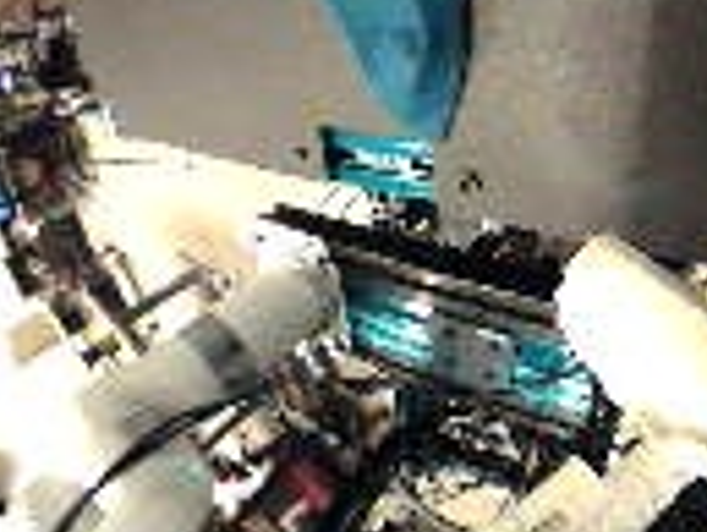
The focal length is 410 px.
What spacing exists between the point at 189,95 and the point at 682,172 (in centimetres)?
41.1

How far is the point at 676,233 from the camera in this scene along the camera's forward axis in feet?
0.55

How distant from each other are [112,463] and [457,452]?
1.895ft

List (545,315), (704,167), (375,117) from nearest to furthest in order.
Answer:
(704,167) → (375,117) → (545,315)

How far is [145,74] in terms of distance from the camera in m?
0.42

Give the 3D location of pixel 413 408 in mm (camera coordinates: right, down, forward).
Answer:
(90, 230, 661)

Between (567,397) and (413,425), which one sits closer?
(567,397)

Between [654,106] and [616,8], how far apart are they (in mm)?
49

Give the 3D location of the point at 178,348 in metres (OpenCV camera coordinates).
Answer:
(-0.176, 0.086, 0.416)

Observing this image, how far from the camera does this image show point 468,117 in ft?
0.69

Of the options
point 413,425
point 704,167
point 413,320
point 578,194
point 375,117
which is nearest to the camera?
point 704,167

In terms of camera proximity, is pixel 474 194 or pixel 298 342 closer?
pixel 474 194

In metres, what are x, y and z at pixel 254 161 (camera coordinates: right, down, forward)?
(-0.088, -0.088, 0.357)

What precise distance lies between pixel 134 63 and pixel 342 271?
348mm

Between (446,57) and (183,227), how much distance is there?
2637mm

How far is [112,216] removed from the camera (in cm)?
359.7

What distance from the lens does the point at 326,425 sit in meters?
2.74

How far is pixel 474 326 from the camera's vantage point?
394 millimetres

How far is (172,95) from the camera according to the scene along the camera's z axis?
1.313ft

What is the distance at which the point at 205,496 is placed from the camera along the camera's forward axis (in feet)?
1.12

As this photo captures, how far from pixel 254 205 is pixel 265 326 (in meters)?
1.52

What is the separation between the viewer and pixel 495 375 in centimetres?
41.8

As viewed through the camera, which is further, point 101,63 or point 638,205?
point 101,63
